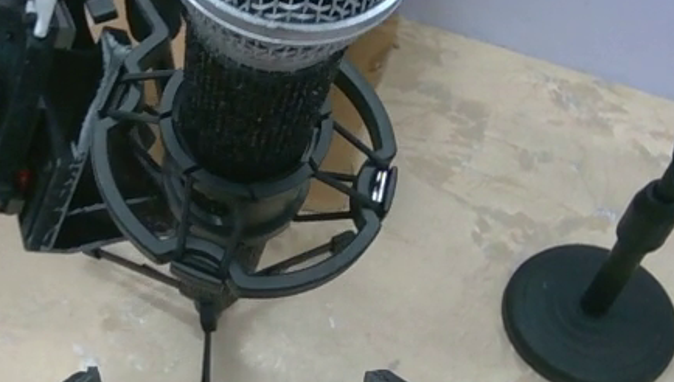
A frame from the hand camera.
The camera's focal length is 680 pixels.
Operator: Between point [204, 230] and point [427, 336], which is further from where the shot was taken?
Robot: Checking point [427, 336] against point [204, 230], the farther from the camera turns out to be point [427, 336].
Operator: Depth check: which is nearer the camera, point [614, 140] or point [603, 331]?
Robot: Of point [614, 140] and point [603, 331], nearest the camera position is point [603, 331].
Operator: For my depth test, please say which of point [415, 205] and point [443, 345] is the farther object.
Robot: Comparing point [443, 345] and point [415, 205], the more distant object is point [415, 205].
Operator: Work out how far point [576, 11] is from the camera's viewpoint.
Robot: The camera is separated from point [576, 11] by 59.9 cm.
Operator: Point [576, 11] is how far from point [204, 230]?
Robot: Between point [204, 230] and point [576, 11], the distance is 46.5 cm.
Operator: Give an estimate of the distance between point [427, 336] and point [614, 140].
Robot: Point [427, 336] and point [614, 140] sit about 23.9 cm from each other.
